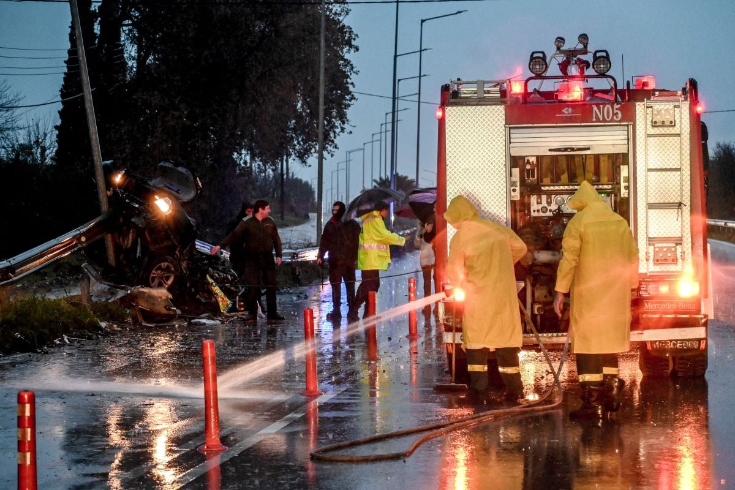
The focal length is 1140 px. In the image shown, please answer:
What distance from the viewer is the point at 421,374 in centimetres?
1185

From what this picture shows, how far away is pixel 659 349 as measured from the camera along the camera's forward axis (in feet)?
34.9

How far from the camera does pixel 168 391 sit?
10.8 metres

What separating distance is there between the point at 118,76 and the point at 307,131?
7115mm

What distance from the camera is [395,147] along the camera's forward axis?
185ft

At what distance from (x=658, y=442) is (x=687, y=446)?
0.23 metres

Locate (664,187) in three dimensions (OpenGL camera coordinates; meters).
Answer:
(2.81, 0.54, -10.78)

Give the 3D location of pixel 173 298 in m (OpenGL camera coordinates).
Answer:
(-3.02, -0.83, -17.72)

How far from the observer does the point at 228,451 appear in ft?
25.6

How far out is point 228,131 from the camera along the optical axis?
3456 centimetres

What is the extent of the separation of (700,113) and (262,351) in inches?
246

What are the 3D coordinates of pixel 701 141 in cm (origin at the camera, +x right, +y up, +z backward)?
(317, 99, -1086)

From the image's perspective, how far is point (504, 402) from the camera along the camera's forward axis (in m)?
9.76

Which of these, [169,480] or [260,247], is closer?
[169,480]

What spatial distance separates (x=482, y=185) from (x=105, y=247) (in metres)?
8.17

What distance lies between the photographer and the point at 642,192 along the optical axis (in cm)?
1085

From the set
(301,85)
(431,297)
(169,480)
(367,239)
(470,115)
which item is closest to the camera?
(169,480)

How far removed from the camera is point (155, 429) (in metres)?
8.77

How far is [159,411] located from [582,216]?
3.89m

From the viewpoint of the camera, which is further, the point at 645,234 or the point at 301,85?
the point at 301,85

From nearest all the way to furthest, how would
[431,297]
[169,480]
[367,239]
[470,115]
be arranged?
[169,480]
[470,115]
[431,297]
[367,239]

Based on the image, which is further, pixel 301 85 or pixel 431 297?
pixel 301 85

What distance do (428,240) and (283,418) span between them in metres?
9.11
